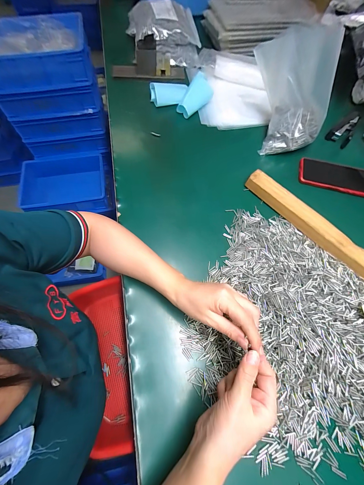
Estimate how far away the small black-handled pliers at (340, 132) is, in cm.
51.4
